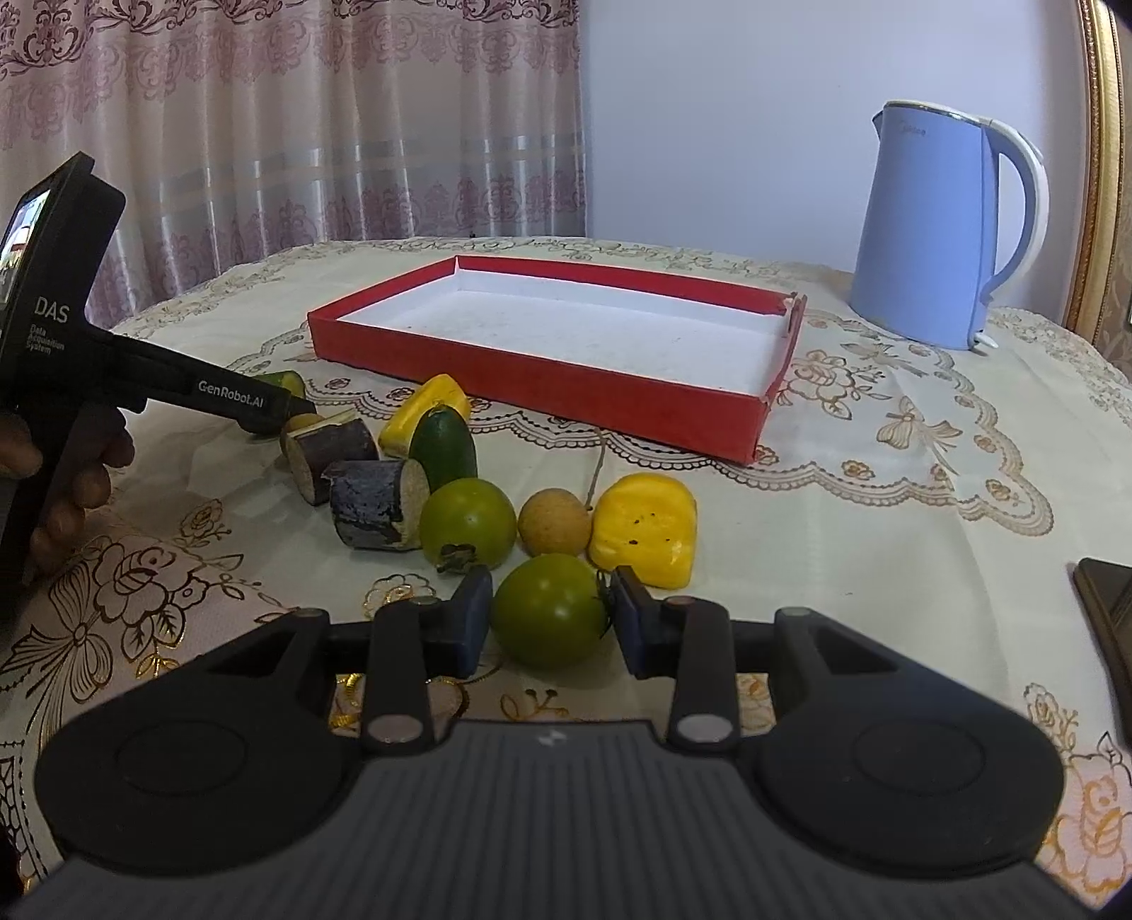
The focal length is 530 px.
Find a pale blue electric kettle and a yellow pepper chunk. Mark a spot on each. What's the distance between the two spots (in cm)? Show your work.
Pale blue electric kettle: at (925, 279), depth ≈ 37.7 cm
Yellow pepper chunk: at (646, 515), depth ≈ 18.6 cm
Gap across the image ≈ 36.0 cm
Depth gap = 37.7 - 18.6 = 19.1 cm
Straight-line distance = √(gap across the image² + depth gap²) = √(36.0² + 19.1²) = 40.8 cm
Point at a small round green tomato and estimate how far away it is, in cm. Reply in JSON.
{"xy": [548, 614], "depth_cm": 12.8}
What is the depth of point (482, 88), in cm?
106.7
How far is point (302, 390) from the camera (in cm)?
28.8
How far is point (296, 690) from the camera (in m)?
0.06
